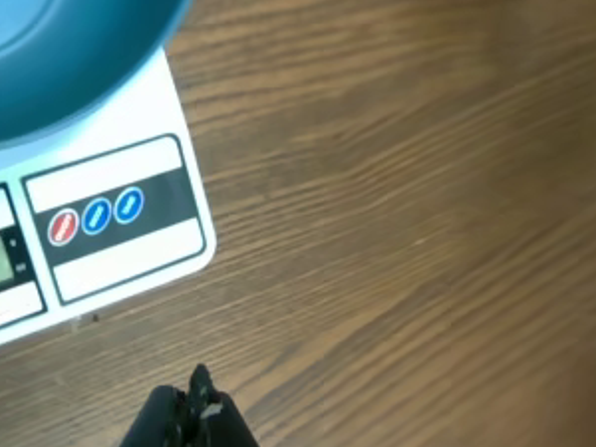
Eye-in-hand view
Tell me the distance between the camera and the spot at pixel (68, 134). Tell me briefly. 0.249 meters or so.
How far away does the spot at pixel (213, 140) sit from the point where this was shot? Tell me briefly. Maybe 0.301 meters.
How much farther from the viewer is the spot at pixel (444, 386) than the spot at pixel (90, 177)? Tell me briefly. Estimated 0.111 meters.
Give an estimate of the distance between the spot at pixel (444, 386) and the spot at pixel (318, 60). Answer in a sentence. I'd say 0.186 meters.
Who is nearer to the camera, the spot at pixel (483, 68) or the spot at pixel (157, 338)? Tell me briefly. The spot at pixel (157, 338), by the look of it.
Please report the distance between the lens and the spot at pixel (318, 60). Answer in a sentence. The spot at pixel (318, 60) sits about 0.326 meters away.
